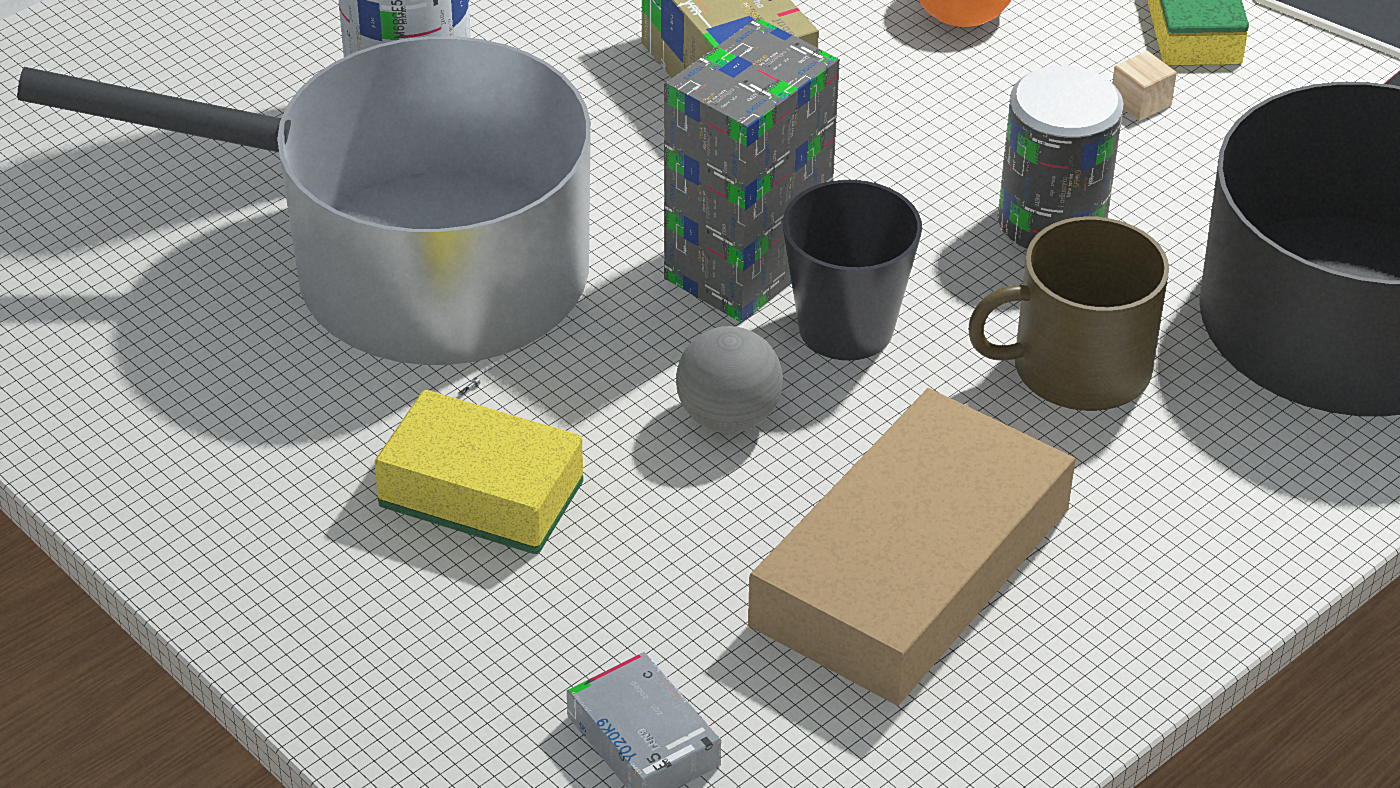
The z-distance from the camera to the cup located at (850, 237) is 1.89 metres.
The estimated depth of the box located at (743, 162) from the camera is 1.81 metres.
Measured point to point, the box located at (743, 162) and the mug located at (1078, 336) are 0.23 metres apart.
